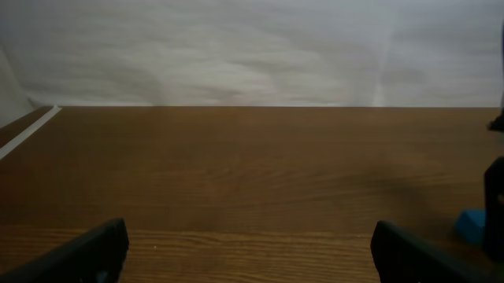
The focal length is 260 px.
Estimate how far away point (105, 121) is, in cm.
58.2
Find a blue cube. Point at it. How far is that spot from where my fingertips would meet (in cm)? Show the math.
Where the fingertips would meet: at (247, 236), depth ≈ 9.6 cm
Blue cube: at (472, 222), depth ≈ 28.3 cm
Ahead = object depth - fingertip depth = 28.3 - 9.6 = 18.7 cm
Right of the fingertips ≈ 25.3 cm
Down from the fingertips ≈ 5.5 cm
Total distance = √(ahead² + right² + down²) = √(18.7² + 25.3² + 5.5²) = 31.9 cm
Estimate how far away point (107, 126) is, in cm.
56.2
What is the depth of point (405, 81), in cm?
58.6
